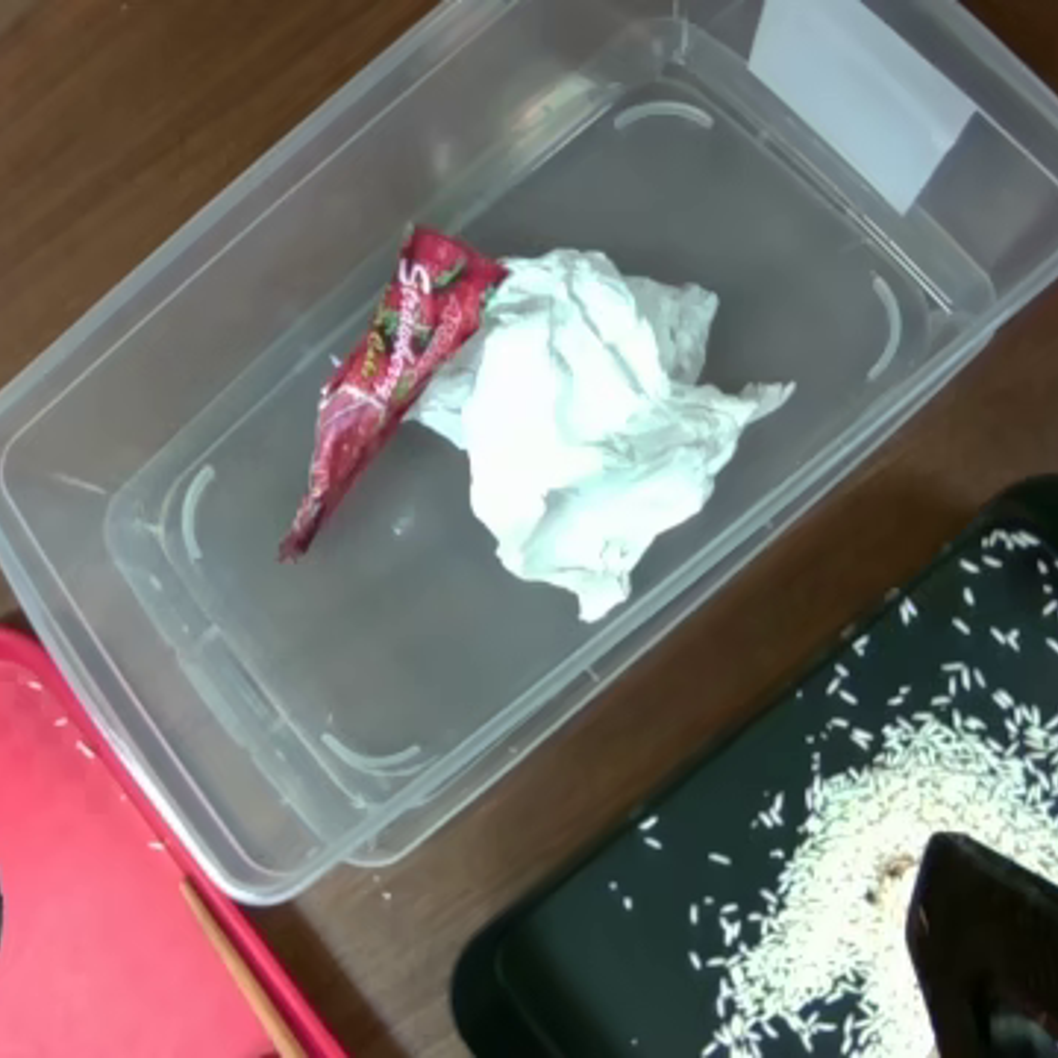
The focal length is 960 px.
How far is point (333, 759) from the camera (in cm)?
36.6
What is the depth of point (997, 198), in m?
0.296
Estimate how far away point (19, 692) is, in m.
0.397
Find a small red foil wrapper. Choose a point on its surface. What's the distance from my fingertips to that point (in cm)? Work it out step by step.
Where the fingertips would meet: at (451, 876), depth ≈ 9.5 cm
Small red foil wrapper: at (424, 321), depth ≈ 35.6 cm
Ahead = object depth − fingertip depth = 35.6 − 9.5 = 26.1 cm
Right of the fingertips ≈ -1.0 cm
Down from the fingertips ≈ -11.1 cm
Straight-line distance = √(ahead² + right² + down²) = √(26.1² + (-1.0)² + (-11.1)²) = 28.4 cm
